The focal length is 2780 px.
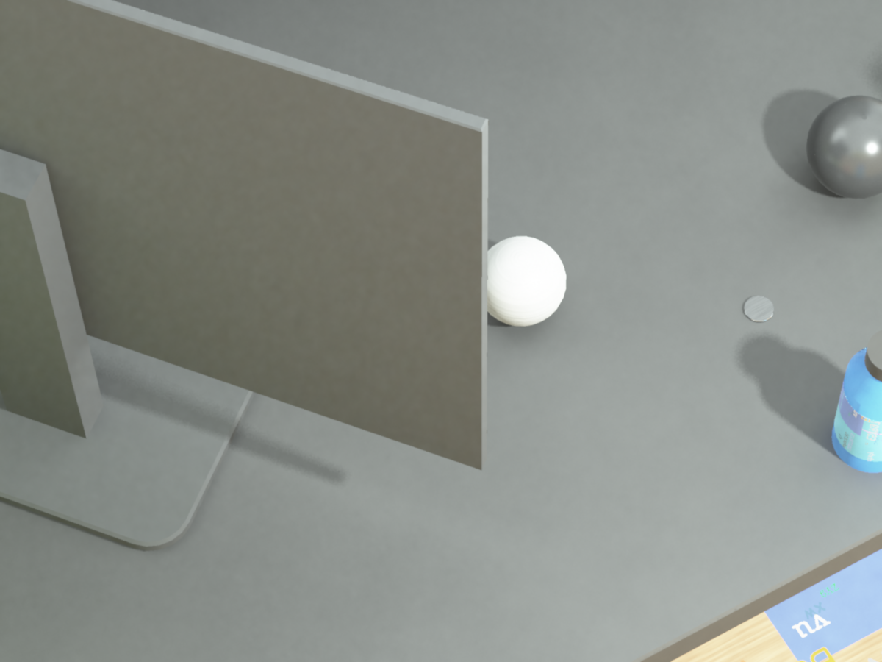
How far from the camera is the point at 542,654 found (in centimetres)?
166.0

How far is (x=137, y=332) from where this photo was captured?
163.8 centimetres

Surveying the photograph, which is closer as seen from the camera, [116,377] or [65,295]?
[65,295]

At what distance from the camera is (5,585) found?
5.536ft

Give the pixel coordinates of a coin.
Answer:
[758, 309]

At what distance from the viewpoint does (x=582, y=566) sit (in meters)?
1.689

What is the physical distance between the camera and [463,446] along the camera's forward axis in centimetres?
160.0

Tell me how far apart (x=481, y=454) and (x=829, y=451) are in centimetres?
25.2

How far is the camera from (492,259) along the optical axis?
1743 mm

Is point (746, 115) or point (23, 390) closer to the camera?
point (23, 390)

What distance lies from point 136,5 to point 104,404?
31.8cm

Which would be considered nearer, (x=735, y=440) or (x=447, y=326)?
(x=447, y=326)

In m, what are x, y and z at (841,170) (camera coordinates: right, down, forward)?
(0.255, -0.103, 1.777)

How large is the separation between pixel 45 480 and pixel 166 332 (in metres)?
0.152

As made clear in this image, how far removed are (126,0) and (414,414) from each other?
468mm

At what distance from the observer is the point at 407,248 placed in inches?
56.57

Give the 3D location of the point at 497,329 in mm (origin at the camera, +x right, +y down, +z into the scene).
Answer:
(36, -1, 1775)

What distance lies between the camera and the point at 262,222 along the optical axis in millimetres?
1472
